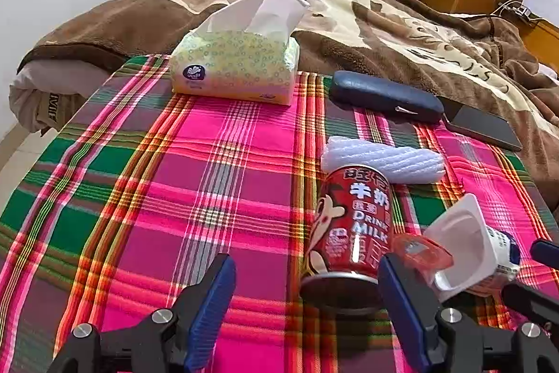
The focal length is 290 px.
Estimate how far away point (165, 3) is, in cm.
47.5
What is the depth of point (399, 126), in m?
0.324
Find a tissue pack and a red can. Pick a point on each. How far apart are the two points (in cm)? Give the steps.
Tissue pack: pixel (242, 53), depth ≈ 27.1 cm
Red can: pixel (350, 238), depth ≈ 14.6 cm
Gap in the image plane ≈ 18.5 cm
Depth gap = 27.1 - 14.6 = 12.5 cm
Total distance = √(gap in the image plane² + depth gap²) = √(18.5² + 12.5²) = 22.3 cm
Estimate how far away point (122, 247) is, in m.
0.160
